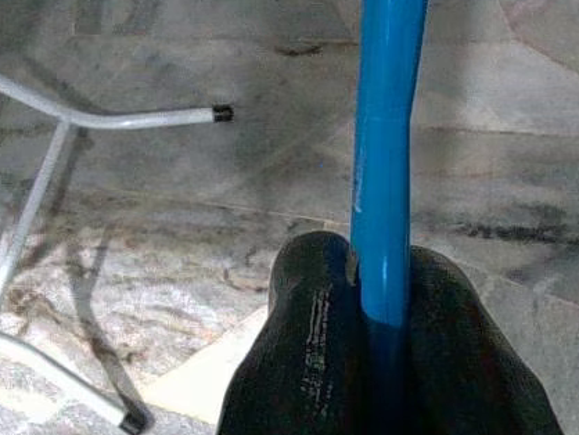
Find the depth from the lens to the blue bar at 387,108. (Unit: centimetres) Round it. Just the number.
7
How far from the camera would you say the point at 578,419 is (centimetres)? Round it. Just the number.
61
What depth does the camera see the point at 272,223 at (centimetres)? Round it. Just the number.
83
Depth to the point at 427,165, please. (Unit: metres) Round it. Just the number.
0.79
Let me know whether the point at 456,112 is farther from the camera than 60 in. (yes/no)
no
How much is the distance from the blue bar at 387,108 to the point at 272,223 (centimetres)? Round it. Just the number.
76
